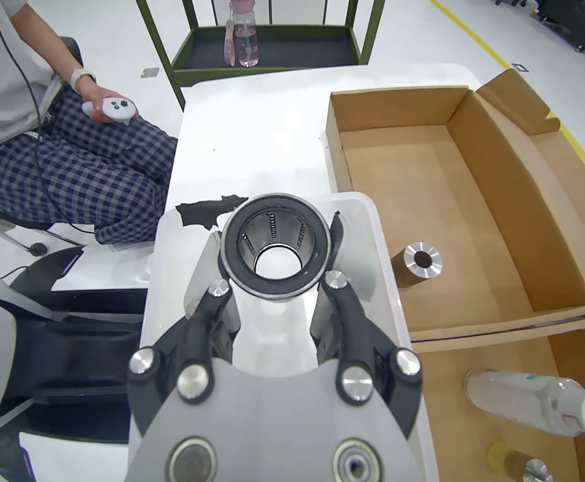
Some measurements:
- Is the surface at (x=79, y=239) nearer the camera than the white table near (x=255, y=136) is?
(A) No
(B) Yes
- A
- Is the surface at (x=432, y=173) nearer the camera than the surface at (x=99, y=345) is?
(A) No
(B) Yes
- B
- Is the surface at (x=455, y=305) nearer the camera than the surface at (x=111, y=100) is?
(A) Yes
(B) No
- A
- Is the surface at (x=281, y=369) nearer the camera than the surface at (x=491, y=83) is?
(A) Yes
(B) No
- A
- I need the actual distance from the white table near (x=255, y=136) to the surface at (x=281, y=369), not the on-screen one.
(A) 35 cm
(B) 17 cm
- A
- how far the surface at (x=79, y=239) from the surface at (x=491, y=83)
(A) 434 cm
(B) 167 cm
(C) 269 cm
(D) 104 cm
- D
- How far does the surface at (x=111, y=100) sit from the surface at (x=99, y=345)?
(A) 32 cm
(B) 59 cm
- B
